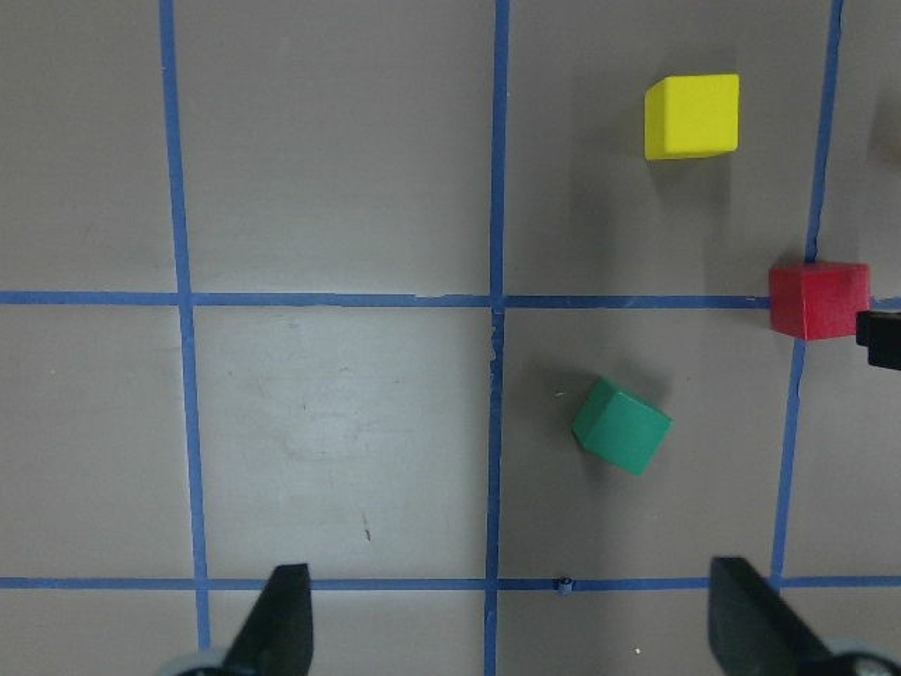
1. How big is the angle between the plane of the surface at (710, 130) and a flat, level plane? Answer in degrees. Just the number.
1
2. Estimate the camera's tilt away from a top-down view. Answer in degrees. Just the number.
10
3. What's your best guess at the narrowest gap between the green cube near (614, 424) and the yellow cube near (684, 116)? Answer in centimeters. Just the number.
16.2
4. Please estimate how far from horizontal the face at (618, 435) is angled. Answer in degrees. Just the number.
1
